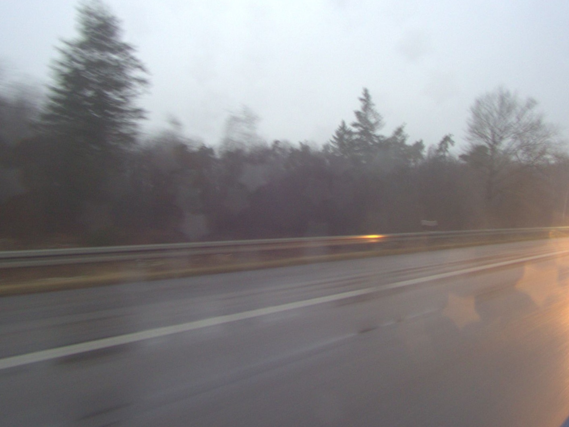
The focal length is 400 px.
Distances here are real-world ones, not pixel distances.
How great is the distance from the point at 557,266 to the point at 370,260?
5.44 meters

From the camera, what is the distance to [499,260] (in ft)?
45.1

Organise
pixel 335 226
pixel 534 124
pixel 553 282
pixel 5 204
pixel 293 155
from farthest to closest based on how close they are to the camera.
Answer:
1. pixel 293 155
2. pixel 534 124
3. pixel 335 226
4. pixel 5 204
5. pixel 553 282

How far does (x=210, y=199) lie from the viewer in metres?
31.3

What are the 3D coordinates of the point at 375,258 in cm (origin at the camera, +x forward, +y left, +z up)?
(1434, -319, -151)

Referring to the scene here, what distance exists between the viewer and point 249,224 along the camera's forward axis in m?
31.7

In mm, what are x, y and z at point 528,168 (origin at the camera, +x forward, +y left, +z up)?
(50573, -29859, 5234)

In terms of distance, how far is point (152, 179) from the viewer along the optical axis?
4506 cm

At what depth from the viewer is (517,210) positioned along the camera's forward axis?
172ft

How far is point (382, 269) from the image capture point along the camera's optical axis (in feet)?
36.2

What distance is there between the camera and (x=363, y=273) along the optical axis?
10372 mm

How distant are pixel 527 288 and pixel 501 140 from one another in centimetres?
4688

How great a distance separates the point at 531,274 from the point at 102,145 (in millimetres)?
47850

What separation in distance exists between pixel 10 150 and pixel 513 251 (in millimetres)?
30373

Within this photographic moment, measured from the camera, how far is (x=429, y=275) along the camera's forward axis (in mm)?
10057

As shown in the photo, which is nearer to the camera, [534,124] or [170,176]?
[170,176]

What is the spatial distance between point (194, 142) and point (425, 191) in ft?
125

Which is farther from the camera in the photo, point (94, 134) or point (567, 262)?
point (94, 134)

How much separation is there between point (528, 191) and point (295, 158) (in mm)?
30385

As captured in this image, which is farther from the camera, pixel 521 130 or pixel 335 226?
pixel 521 130

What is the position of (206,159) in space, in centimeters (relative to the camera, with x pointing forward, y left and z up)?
(4483, 886, 585)

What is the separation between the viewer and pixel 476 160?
4964 cm

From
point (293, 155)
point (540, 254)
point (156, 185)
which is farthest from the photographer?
point (293, 155)
